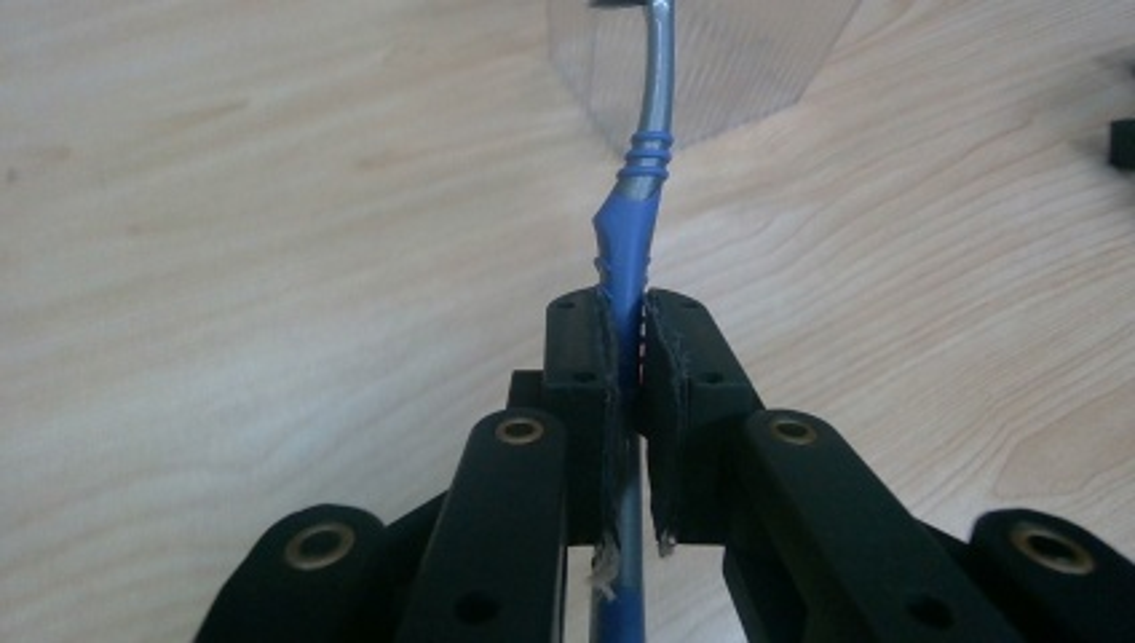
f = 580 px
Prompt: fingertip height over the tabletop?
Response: The tips are 9.5 centimeters up.

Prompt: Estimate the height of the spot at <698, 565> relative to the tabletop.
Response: It's 0.0 centimeters up.

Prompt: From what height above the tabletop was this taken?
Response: It's 20.0 centimeters up.

